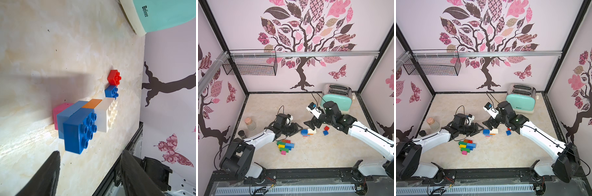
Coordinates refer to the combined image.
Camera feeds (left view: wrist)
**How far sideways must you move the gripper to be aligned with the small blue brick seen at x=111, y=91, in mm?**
56 millimeters to the right, more or less.

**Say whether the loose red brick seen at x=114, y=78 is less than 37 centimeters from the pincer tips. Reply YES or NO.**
YES

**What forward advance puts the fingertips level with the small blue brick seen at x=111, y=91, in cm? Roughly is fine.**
About 19 centimeters along the axis.

